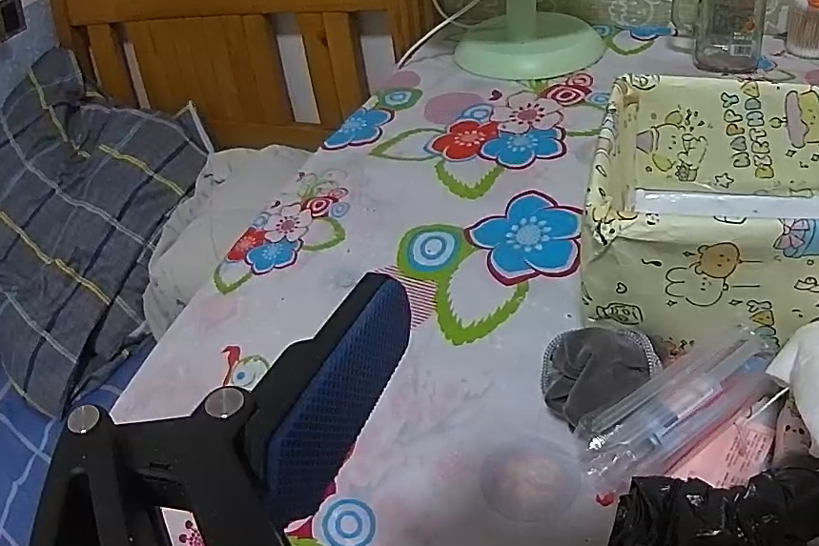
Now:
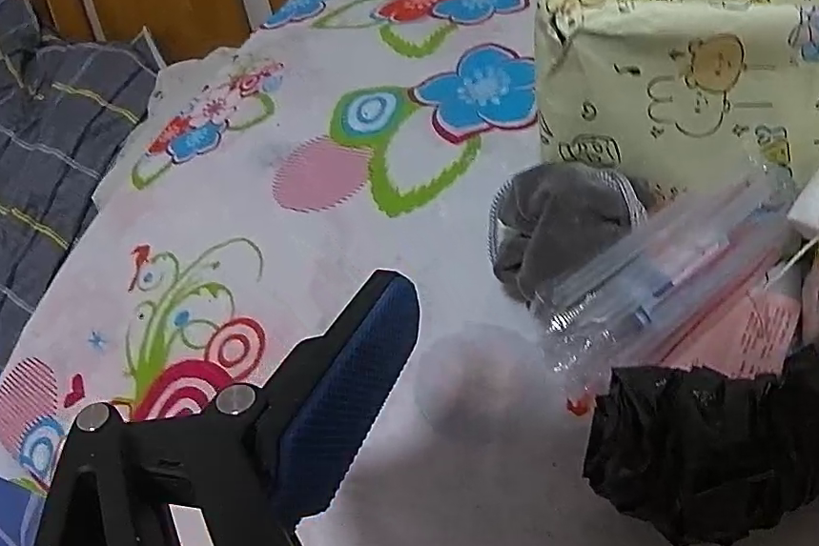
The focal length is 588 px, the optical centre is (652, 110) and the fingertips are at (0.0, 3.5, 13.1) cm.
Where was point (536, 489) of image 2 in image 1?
out of view
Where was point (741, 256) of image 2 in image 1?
[730, 398]
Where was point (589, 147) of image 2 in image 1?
[619, 311]
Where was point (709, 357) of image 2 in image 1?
[701, 469]
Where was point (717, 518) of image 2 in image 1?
out of view
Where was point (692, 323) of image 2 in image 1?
[691, 445]
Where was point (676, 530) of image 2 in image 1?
out of view
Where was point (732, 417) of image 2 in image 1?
[712, 513]
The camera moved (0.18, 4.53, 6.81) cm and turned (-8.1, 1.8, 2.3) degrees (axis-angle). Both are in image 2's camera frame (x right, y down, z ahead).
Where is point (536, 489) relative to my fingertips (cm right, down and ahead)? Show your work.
In image 1: out of view, so can't triangulate
Depth by eye ≈ 14.9 cm
Right of the camera ≈ -3.5 cm
Down from the camera ≈ 11.5 cm
Offset = (right, down, depth) - fingertips = (-3.5, 11.5, 14.9) - (0.0, 3.5, 13.1) = (-3.5, 8.0, 1.8) cm
Would closing now pinch that exact spot? no
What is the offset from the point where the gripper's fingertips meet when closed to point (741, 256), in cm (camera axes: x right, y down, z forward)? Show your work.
In image 1: (730, 398)
Lens distortion: too large to triangulate
Depth by eye ≈ 19.6 cm
Right of the camera = (x - centre x) * depth / focal length = (741 - 652) * 19.6 / 588 = 3.0 cm
Down from the camera = (y - centre y) * depth / focal length = (256 - 110) * 19.6 / 588 = 4.9 cm
Offset = (right, down, depth) - fingertips = (3.0, 4.9, 19.6) - (0.0, 3.5, 13.1) = (3.0, 1.4, 6.5) cm
Would closing now pinch that exact spot? no
